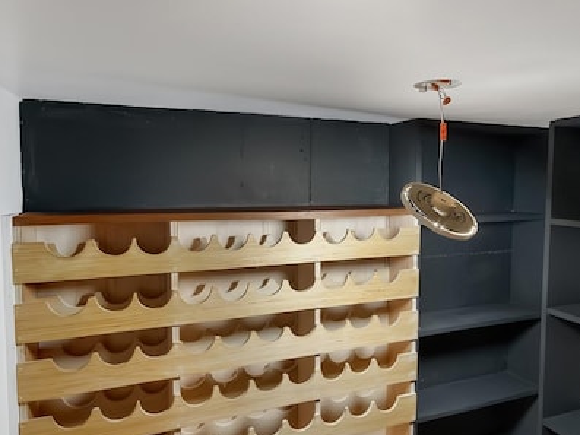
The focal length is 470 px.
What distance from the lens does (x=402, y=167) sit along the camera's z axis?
202 centimetres

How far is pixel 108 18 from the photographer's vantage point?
766 millimetres

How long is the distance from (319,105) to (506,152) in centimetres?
119

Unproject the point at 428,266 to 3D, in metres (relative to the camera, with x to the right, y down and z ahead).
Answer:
(0.67, 0.24, 2.20)

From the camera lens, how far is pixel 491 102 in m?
1.51

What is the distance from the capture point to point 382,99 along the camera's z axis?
4.98 feet

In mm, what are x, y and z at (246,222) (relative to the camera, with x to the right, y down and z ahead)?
(-163, 20, 1789)

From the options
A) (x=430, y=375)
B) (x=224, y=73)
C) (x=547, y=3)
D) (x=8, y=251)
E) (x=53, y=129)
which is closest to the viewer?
(x=547, y=3)

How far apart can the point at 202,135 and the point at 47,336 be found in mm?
853

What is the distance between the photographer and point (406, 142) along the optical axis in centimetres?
199

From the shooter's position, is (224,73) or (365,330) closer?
(224,73)

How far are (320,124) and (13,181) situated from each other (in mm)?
1128

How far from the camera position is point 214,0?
679 millimetres

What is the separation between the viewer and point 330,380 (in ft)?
5.86

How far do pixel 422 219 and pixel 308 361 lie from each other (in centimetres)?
86

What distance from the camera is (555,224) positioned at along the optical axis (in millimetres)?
1829

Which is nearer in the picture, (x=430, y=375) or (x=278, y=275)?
(x=278, y=275)

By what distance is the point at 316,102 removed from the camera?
5.33 ft

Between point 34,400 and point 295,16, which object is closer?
point 295,16

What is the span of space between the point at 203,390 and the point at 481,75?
4.76 feet

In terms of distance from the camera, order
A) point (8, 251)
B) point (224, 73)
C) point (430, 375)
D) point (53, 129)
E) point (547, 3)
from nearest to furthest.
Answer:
point (547, 3)
point (224, 73)
point (8, 251)
point (53, 129)
point (430, 375)

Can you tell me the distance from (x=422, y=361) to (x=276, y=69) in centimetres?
169

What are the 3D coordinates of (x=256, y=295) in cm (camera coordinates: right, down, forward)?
(-12, 28, 166)
